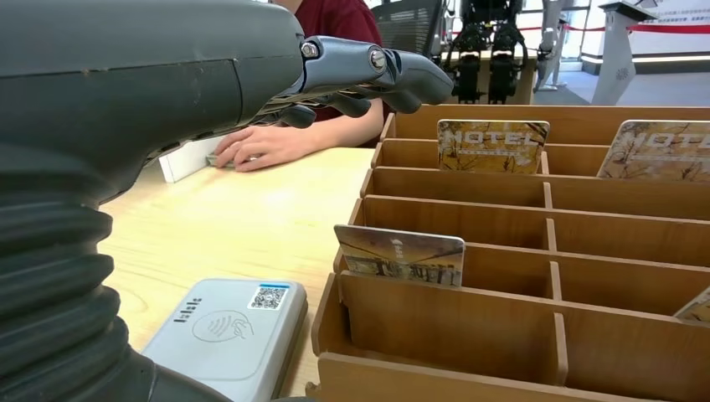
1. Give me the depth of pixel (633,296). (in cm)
14.8cm from the camera.
